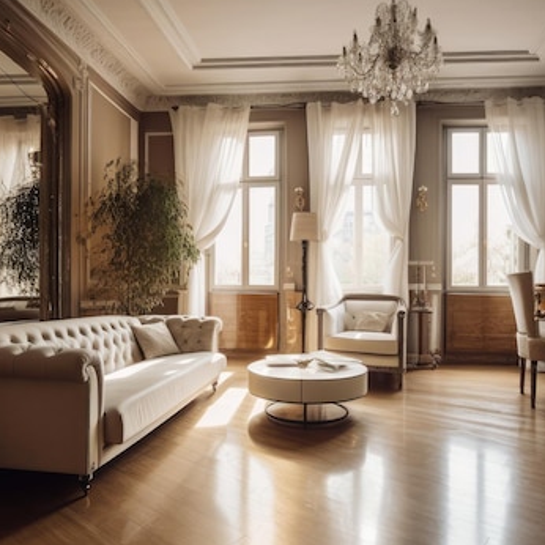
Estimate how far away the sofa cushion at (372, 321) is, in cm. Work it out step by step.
Edges: (353, 320), (391, 322)
True size ≈ 33.4 cm
Size in pixels = sqrt((391 - 353)^2 + (322 - 320)^2) = 38 px
Focal length ≈ 470 px
Depth = focal length * true size / size in pixels = 470 * 33.4 / 38 = 413.1 cm
